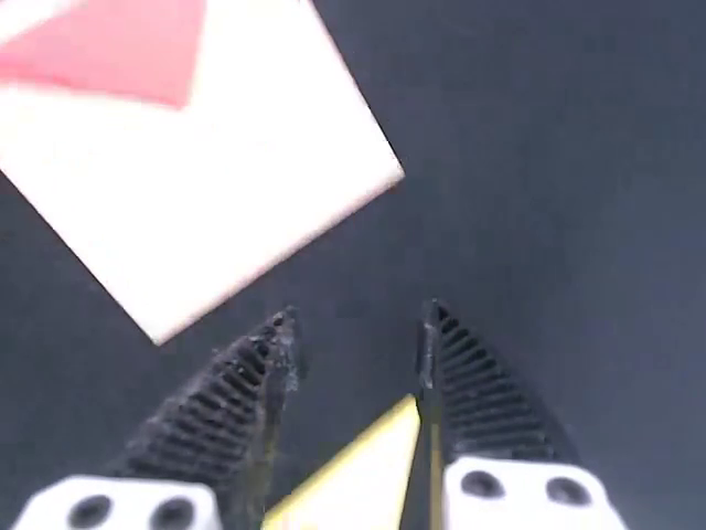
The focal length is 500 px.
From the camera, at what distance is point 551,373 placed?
0.871 feet

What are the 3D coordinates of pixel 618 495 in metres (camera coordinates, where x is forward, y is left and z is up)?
(0.297, -0.161, -0.141)

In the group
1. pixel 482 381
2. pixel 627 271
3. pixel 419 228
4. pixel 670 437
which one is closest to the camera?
pixel 482 381

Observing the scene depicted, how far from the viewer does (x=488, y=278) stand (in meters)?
0.243

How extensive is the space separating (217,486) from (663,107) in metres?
0.276

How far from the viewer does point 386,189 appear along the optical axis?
0.218m

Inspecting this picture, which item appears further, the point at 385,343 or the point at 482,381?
the point at 385,343

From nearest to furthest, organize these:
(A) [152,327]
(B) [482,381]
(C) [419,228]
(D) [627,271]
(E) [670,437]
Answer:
(B) [482,381] < (A) [152,327] < (C) [419,228] < (D) [627,271] < (E) [670,437]

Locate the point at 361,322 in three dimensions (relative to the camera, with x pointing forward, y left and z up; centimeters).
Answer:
(22.7, -0.7, -3.0)

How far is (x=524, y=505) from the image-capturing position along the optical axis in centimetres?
7.2

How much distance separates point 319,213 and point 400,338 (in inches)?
2.85

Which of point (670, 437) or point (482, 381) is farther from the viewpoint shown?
point (670, 437)

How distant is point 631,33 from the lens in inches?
9.47

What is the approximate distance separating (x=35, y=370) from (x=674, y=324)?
318 mm

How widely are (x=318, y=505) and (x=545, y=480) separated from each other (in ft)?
0.616

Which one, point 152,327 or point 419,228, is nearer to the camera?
point 152,327

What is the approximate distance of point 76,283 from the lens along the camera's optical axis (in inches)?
7.47

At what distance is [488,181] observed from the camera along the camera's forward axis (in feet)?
0.762

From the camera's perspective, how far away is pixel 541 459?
0.084 m

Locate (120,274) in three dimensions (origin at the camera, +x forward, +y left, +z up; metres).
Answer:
(0.191, 0.086, -0.006)

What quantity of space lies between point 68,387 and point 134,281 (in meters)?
0.049

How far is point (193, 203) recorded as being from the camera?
0.196 meters

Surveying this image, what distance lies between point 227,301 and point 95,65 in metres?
0.099
